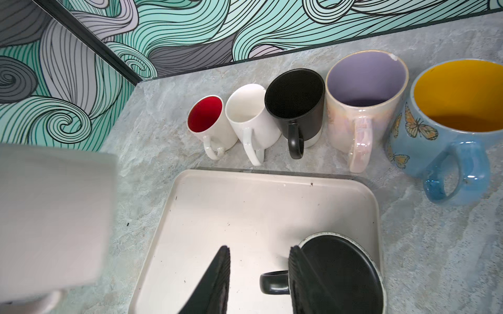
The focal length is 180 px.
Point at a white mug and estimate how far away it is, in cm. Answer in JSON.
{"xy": [254, 125], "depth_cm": 29.0}
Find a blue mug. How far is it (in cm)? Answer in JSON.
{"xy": [430, 148], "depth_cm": 18.4}
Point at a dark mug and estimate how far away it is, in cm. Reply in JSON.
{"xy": [346, 275], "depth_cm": 15.3}
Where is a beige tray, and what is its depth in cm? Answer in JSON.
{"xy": [255, 213], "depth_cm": 30.5}
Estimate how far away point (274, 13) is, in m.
0.421
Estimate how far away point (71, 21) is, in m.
0.533
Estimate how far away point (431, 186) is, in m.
0.216
